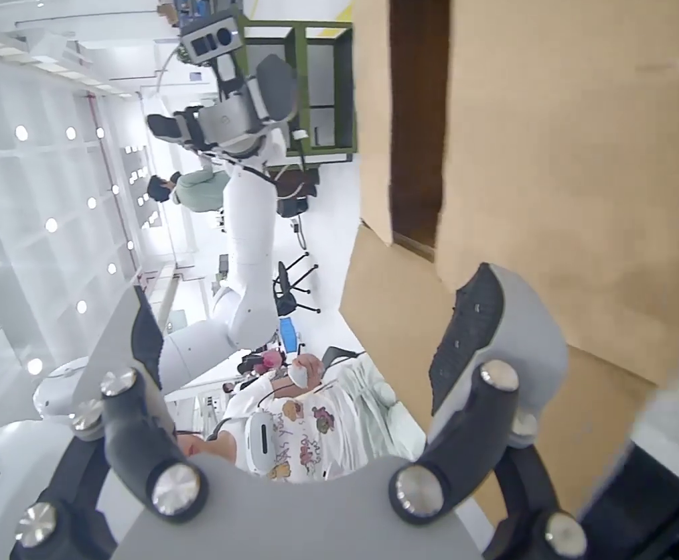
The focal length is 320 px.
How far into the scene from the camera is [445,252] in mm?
230

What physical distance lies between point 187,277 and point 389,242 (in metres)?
6.898

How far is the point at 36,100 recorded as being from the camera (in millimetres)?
4499

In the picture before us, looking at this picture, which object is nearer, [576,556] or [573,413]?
[576,556]

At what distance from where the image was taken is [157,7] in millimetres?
4673

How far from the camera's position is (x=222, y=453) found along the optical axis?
0.902m

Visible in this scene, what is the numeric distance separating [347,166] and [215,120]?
2174 mm

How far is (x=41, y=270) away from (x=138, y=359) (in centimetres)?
638.5

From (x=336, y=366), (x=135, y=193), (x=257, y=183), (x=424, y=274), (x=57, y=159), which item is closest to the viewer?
(x=424, y=274)

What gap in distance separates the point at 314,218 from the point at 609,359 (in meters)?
3.292

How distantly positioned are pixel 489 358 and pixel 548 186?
0.374ft

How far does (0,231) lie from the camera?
12.719ft

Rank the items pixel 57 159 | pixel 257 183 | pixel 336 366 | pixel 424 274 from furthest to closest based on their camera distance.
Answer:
pixel 57 159, pixel 336 366, pixel 257 183, pixel 424 274

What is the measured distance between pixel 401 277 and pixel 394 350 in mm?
71

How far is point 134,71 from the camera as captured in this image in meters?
5.493

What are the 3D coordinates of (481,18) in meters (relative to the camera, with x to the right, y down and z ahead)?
(0.074, -0.136, 0.159)

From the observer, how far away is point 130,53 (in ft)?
17.440

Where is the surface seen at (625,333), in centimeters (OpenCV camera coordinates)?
(12.2, 2.3, 13.8)

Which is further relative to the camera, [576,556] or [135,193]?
[135,193]

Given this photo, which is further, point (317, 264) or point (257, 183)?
point (317, 264)

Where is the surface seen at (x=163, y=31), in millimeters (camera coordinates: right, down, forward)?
(-3027, -4272, 4898)

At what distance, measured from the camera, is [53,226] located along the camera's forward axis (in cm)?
473.6

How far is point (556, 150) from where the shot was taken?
0.144m
